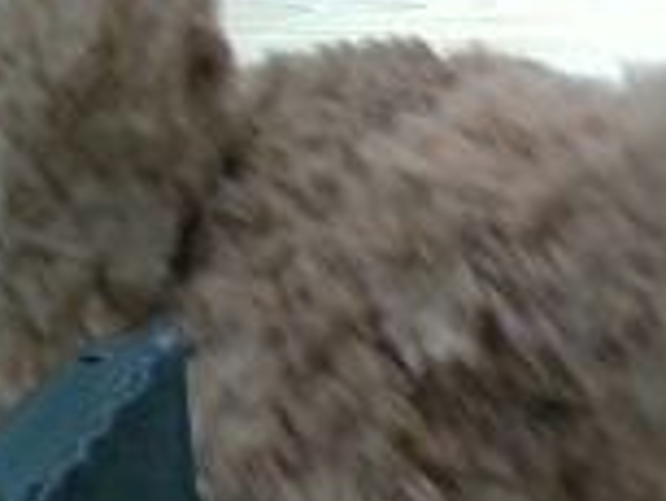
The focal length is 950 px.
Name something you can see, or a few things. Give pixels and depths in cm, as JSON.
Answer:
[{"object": "bear", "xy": [502, 241], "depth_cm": 14.2}]

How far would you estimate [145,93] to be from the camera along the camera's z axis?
0.158m

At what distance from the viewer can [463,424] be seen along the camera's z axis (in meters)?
0.158

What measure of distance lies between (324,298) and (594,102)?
55mm

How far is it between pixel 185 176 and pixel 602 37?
31.2 cm

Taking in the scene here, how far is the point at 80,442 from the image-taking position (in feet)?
0.246

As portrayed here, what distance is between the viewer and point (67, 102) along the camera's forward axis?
0.155 metres

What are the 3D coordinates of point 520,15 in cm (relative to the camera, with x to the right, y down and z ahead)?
(9.6, -11.9, 48.3)

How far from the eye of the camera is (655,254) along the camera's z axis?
121 millimetres

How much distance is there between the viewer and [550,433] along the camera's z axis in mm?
159

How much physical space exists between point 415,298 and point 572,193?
0.032m

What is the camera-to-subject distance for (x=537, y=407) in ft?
0.522

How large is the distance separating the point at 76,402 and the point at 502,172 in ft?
0.270

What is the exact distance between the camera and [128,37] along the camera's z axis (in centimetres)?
15.5

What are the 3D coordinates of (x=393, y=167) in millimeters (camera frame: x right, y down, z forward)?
(11, -13, 157)
